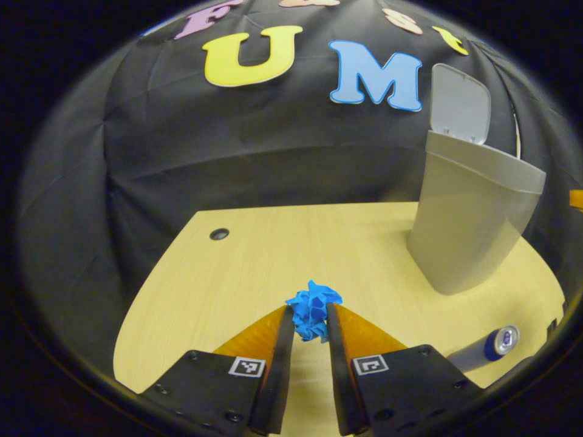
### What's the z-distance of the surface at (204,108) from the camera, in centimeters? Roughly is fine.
44 centimeters.

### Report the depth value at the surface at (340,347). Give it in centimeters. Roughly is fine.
The surface at (340,347) sits about 7 centimeters away.

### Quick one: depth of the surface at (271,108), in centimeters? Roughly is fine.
About 47 centimeters.

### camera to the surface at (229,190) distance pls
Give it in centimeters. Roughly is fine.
That's 59 centimeters.

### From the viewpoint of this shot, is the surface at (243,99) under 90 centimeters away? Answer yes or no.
Yes.

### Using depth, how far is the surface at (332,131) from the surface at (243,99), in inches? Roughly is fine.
~11 inches

